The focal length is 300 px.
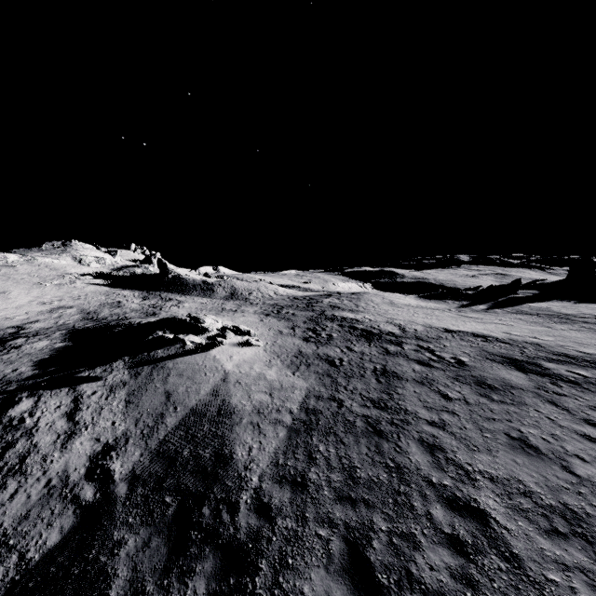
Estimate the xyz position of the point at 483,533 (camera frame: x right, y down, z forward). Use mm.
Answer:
(3767, 4768, 6043)

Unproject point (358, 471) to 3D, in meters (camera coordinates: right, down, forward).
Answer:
(1.64, 4.66, 8.00)

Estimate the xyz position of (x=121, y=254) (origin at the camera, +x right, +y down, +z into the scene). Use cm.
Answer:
(-4519, -1109, 7631)

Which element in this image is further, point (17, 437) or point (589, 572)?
point (17, 437)

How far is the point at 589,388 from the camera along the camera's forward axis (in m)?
11.4

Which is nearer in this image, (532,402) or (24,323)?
(532,402)

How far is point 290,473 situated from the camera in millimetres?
8242

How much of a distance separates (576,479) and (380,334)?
12627 millimetres

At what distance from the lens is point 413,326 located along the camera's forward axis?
21.9 meters

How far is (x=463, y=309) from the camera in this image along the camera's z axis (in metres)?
31.6

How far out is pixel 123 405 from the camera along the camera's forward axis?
37.9 feet

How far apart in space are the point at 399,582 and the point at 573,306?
124 ft

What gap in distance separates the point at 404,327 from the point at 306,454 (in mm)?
14924

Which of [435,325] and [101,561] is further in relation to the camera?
[435,325]

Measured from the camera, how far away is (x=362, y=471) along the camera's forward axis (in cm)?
798

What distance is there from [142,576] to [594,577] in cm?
824

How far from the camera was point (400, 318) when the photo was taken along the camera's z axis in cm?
2462

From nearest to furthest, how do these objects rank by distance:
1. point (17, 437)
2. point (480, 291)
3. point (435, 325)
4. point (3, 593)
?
point (3, 593), point (17, 437), point (435, 325), point (480, 291)

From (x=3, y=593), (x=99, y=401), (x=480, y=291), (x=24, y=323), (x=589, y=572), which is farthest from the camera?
(x=480, y=291)

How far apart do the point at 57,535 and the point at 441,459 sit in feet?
32.0

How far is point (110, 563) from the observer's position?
6.23 m

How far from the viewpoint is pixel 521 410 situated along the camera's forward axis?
10.2 metres

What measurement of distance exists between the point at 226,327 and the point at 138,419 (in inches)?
366
